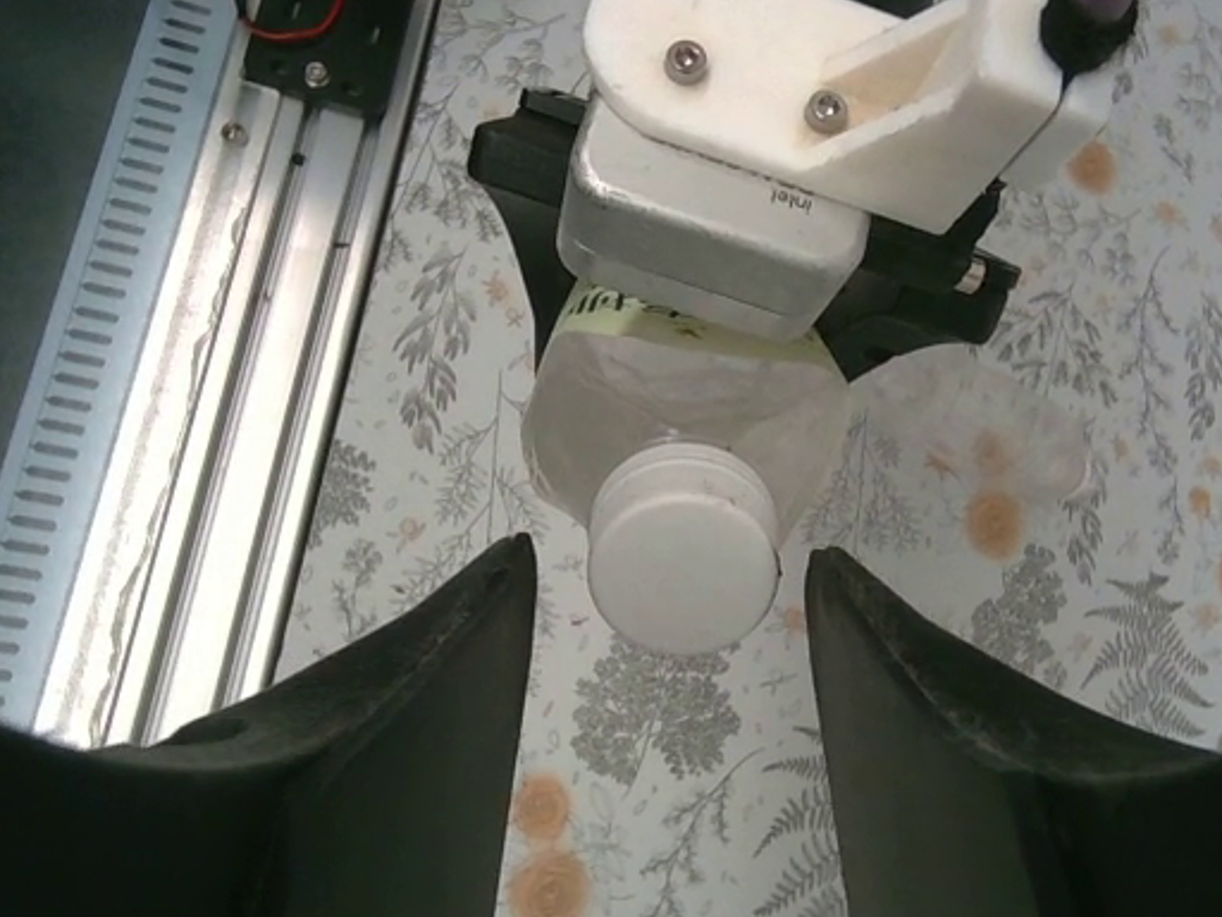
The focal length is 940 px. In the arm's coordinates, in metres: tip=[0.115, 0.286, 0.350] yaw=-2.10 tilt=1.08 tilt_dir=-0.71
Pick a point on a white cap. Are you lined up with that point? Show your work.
White cap: at (681, 550)
Where the gripper would land if it went straight down: (669, 565)
Offset right in the picture ≈ -0.001 m
Offset up in the picture ≈ 0.002 m
Picture right, in the arm's axes = (cos(yaw), sin(yaw)) = (cos(-2.10), sin(-2.10)) = (-0.505, -0.863)
Picture up, in the arm's axes = (-sin(yaw), cos(yaw)) = (0.863, -0.505)
Move = offset right × picture right + offset up × picture up = -0.001 × (-0.505, -0.863) + 0.002 × (0.863, -0.505) = (0.002, 0.000) m
Target = tip + move = (0.115, 0.286) + (0.002, 0.000) = (0.117, 0.286) m
Distance to move = √(0.002² + 0.000²) = 0.002 m
Lined up (within 0.02 m)? 0.002 < 0.02, so yes
